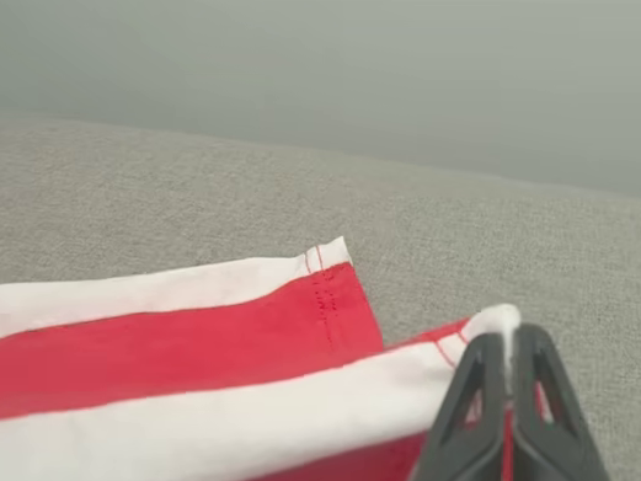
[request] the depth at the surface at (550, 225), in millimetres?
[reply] 271 mm
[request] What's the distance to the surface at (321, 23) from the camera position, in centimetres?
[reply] 58.8 cm
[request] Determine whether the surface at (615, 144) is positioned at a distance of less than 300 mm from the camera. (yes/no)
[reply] No
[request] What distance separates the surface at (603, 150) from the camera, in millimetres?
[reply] 543 mm
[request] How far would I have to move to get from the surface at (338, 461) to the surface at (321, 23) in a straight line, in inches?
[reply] 19.2 in
